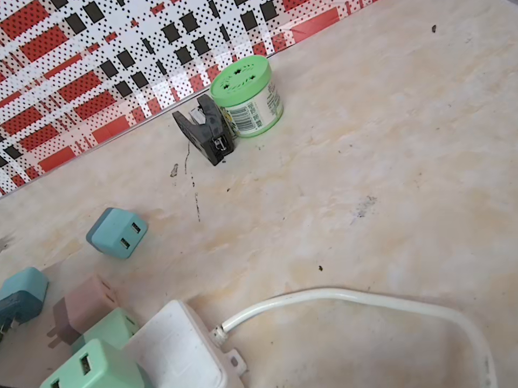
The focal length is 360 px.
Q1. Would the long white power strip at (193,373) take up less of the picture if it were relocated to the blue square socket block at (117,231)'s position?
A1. yes

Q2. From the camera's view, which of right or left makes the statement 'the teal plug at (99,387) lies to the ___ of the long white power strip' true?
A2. left

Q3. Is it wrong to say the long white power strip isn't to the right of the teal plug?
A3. yes

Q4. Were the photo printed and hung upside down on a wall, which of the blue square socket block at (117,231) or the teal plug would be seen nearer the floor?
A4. the blue square socket block

